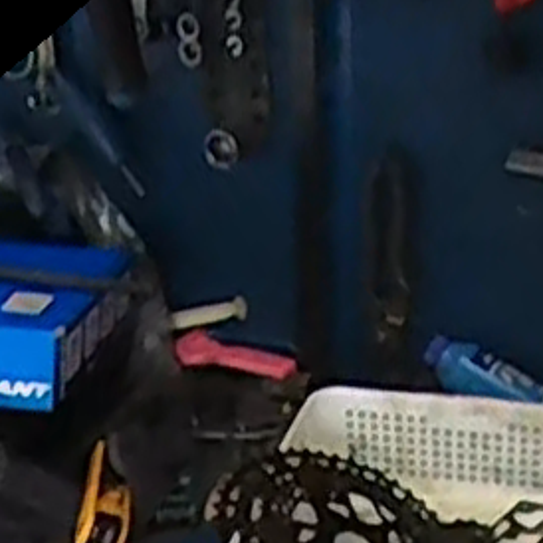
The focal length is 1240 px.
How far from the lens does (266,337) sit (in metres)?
1.202

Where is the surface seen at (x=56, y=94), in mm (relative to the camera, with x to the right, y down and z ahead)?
(-192, -158, 1164)

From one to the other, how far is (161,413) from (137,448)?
0.115 metres

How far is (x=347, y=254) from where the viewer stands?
1.118m

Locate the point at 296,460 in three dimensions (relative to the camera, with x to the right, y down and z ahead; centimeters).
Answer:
(1.7, 13.5, 88.0)

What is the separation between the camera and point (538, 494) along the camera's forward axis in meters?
0.943

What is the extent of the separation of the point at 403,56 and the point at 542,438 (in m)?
0.327

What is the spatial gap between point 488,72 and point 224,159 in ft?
0.867

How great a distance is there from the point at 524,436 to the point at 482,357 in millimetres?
155

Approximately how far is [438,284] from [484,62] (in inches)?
8.35

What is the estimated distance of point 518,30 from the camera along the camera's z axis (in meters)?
0.946

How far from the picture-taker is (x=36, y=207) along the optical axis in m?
1.155

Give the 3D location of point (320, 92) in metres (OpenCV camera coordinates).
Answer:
(0.042, -0.151, 1.067)

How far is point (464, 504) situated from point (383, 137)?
313mm

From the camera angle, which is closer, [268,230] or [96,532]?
[96,532]

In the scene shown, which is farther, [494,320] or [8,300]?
[494,320]

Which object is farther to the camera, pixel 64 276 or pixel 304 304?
pixel 304 304

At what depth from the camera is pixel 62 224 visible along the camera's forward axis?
1179 mm

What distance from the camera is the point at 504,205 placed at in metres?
1.027

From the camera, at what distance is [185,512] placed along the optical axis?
0.997 meters

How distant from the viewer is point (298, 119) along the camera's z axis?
108.4 cm
